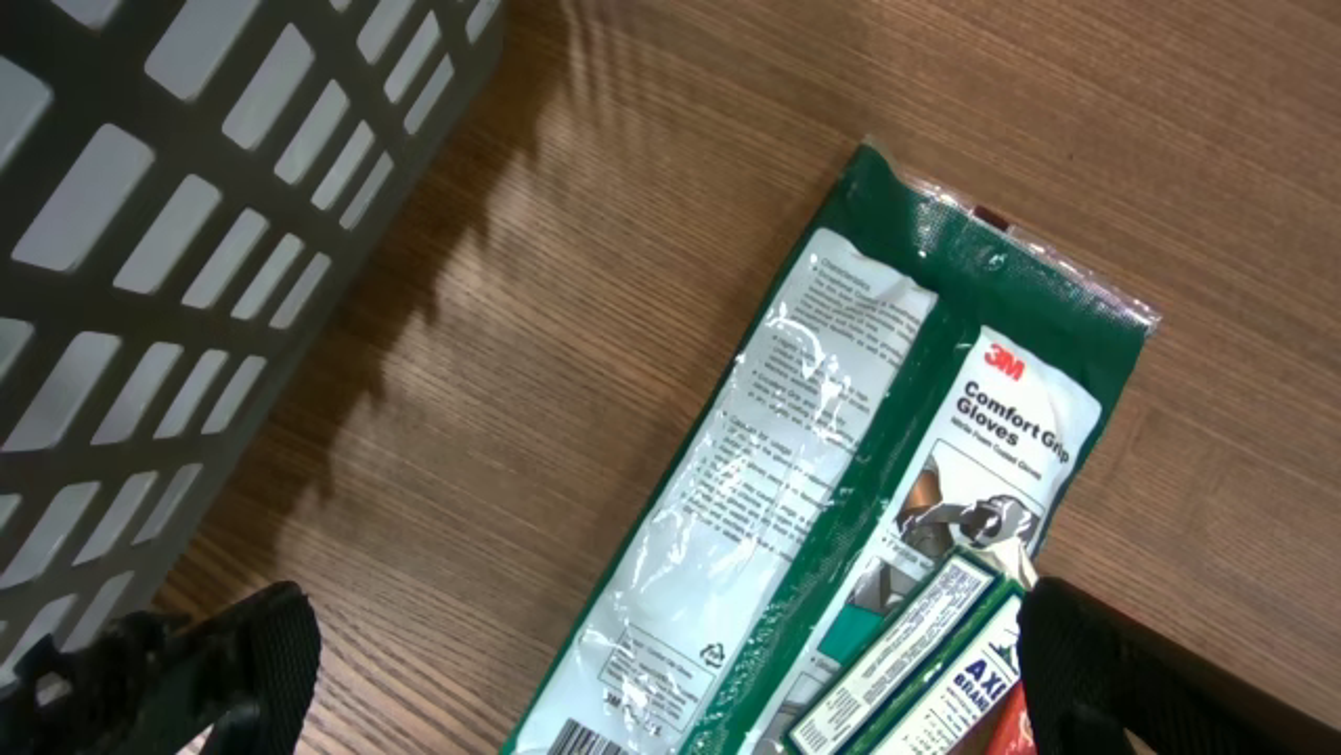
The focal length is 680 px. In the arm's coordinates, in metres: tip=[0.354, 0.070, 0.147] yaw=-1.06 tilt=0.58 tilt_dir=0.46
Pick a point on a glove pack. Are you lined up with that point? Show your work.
Glove pack: at (841, 483)
Spot straight below the gripper: (657, 528)
Offset right in the image ≈ 0.063 m
Offset up in the image ≈ 0.016 m
Image right, in the arm's axes = (cos(yaw), sin(yaw)) = (cos(-1.06), sin(-1.06)) = (0.489, -0.872)
Image up, in the arm's axes = (-sin(yaw), cos(yaw)) = (0.872, 0.489)
Move = offset right × image right + offset up × image up = 0.063 × (0.489, -0.872) + 0.016 × (0.872, 0.489) = (0.045, -0.047) m
Target = tip + move = (0.354, 0.070) + (0.045, -0.047) = (0.399, 0.023) m
Distance to move = √(0.045² + (-0.047)²) = 0.065 m
Lined up (within 0.02 m)? 0.065 ≥ 0.02, so no
